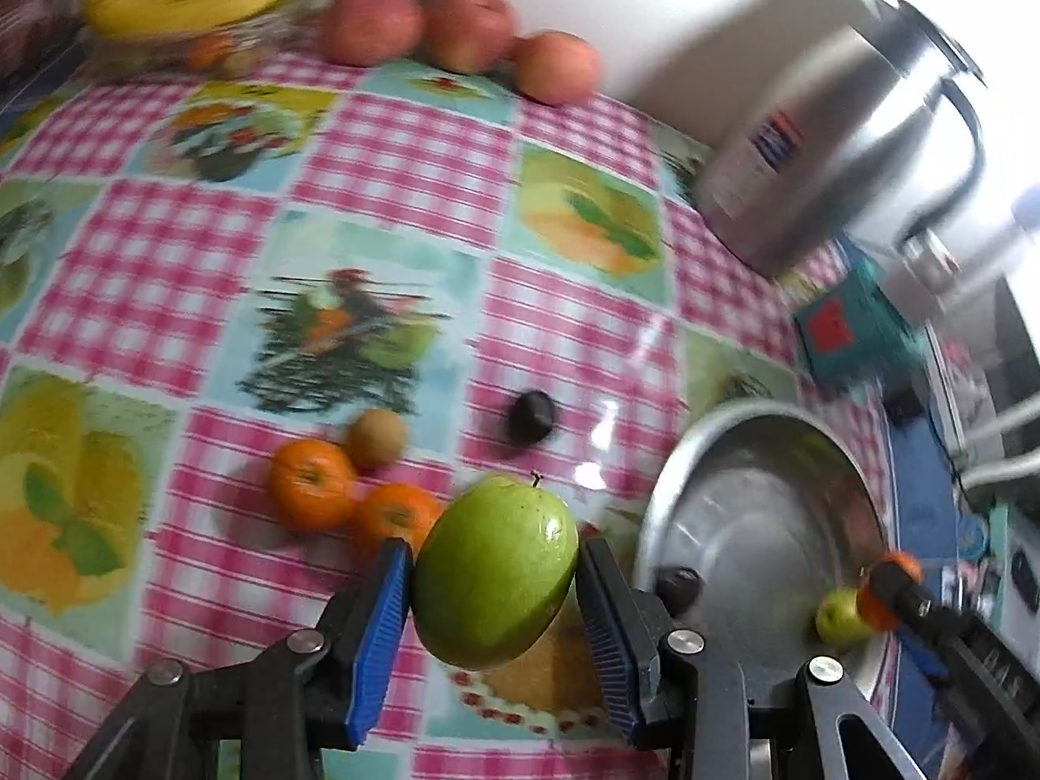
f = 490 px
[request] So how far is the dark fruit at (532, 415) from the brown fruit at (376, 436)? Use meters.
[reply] Approximately 0.069 m
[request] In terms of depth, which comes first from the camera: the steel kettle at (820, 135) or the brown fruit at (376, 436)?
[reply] The brown fruit
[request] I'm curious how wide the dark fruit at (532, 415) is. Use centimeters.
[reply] Approximately 2.4 cm
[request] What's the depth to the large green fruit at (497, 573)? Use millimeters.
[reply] Approximately 102 mm
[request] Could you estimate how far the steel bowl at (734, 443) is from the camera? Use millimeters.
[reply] Approximately 248 mm
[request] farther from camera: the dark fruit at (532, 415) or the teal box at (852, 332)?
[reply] The teal box
